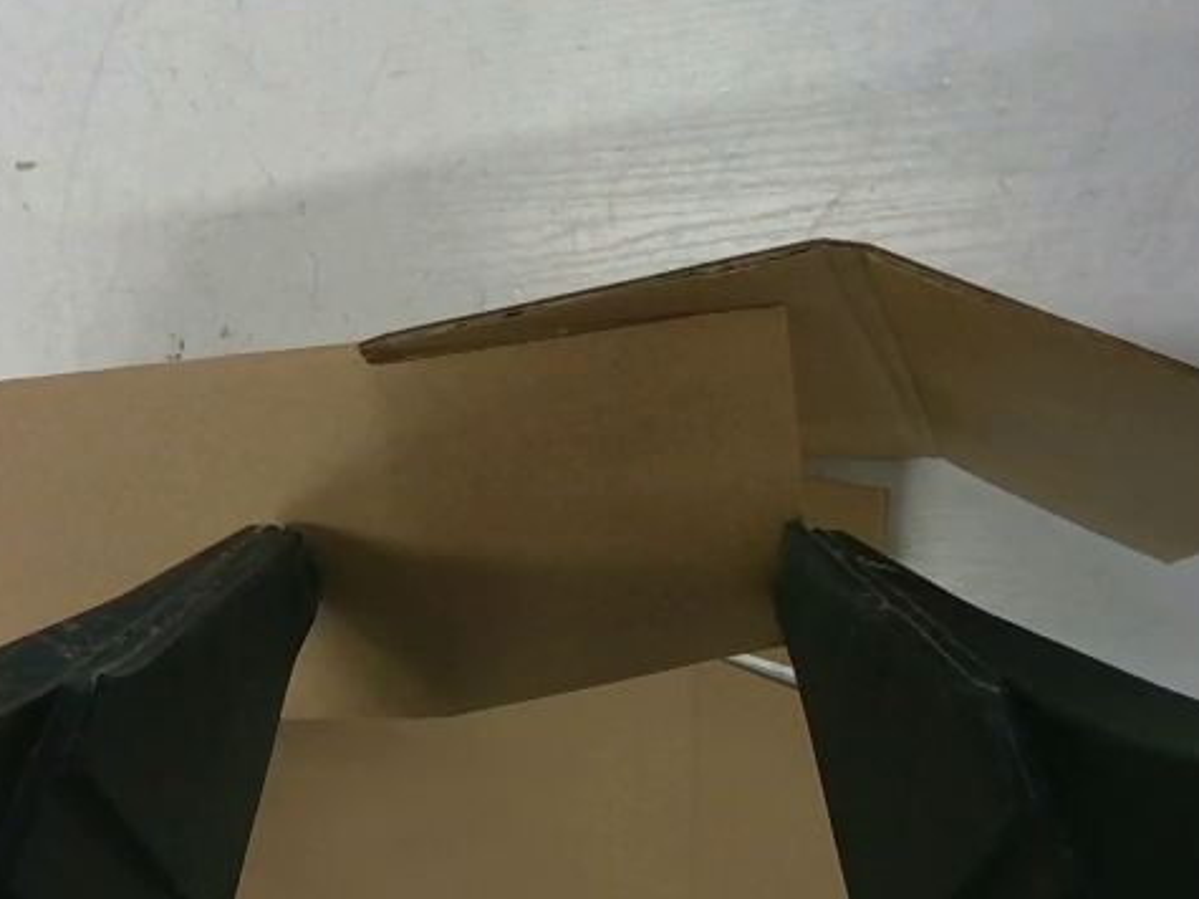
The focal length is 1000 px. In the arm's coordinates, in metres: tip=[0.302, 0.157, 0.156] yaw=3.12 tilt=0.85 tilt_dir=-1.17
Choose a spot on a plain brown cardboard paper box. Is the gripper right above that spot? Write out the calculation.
Plain brown cardboard paper box: pixel (543, 518)
Spot straight below the gripper: (526, 493)
Gap right in the image ~ 0.002 m
Gap up in the image ~ -0.004 m
Image right, in the arm's axes = (cos(yaw), sin(yaw)) = (cos(3.12), sin(3.12)) = (-1.000, 0.022)
Image up, in the arm's axes = (-sin(yaw), cos(yaw)) = (-0.022, -1.000)
Move = gap right * image right + gap up * image up = 0.002 * (-1.000, 0.022) + (-0.004) * (-0.022, -1.000) = (-0.002, 0.004) m
Target = tip + move = (0.302, 0.157) + (-0.002, 0.004) = (0.300, 0.161) m
Distance to move = sqrt((-0.002)**2 + 0.004**2) = 0.004 m
Lined up (within 0.02 m)? 0.004 < 0.02, so yes
